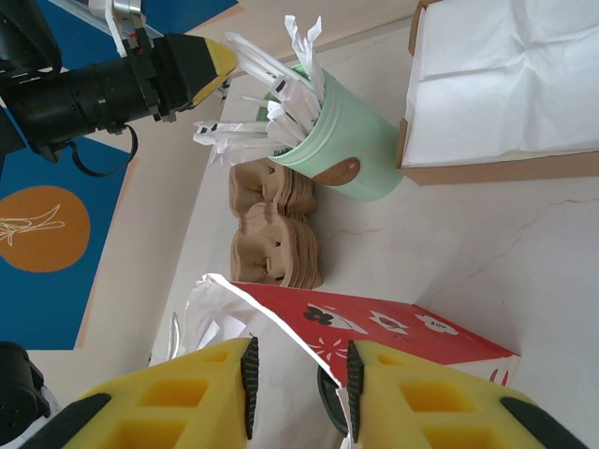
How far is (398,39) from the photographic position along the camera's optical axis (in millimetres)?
502

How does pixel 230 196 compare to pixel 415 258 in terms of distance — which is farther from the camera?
pixel 230 196

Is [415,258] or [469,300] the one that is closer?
[469,300]

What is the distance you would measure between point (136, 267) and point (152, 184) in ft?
0.608

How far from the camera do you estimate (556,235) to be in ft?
1.046

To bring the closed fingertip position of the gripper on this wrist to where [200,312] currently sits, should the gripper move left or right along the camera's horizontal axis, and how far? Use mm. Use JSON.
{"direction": "left", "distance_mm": 60}

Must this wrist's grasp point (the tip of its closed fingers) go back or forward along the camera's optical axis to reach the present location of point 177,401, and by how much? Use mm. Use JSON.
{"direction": "back", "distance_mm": 21}

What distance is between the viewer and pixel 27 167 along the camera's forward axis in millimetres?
644

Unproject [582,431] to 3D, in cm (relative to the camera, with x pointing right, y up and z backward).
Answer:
(21.6, -15.7, -27.7)

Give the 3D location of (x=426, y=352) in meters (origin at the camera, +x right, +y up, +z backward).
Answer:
(0.075, -0.075, -0.214)

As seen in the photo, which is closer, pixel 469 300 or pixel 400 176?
pixel 469 300

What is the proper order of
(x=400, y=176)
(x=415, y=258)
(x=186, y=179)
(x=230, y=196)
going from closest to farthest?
1. (x=415, y=258)
2. (x=400, y=176)
3. (x=230, y=196)
4. (x=186, y=179)

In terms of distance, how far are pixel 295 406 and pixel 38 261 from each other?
59.4cm

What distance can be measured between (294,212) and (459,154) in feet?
0.689

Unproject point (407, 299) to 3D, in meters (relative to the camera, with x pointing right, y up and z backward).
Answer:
(0.120, -0.082, -0.401)

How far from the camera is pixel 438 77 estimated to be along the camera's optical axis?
384 mm

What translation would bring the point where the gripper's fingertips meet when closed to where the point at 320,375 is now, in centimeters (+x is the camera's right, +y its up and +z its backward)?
(1.7, -8.5, -19.4)

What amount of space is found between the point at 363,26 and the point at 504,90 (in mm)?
303

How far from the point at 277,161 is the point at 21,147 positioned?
0.733 ft

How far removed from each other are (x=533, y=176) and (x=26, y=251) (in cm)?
78.0

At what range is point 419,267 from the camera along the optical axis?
400mm

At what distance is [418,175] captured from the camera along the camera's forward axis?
15.41 inches

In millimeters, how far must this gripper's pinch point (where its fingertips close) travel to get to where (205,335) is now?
149

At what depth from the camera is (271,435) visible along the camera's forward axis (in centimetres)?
31.9

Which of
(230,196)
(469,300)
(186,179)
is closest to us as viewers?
(469,300)

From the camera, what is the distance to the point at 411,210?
425 millimetres

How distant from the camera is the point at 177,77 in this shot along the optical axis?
34.2cm
